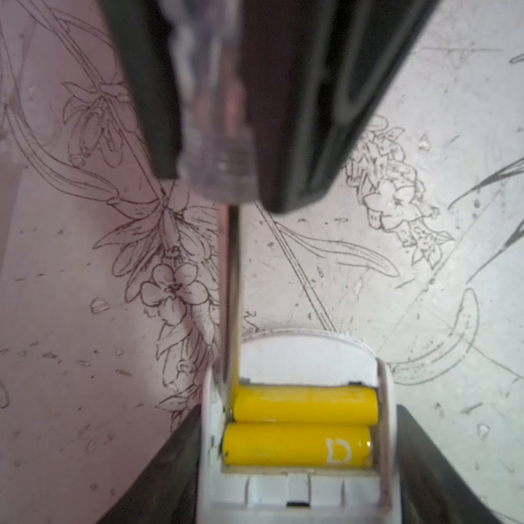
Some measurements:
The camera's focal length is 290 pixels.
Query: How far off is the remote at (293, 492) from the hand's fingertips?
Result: 1.7 centimetres
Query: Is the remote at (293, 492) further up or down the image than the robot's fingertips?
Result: down
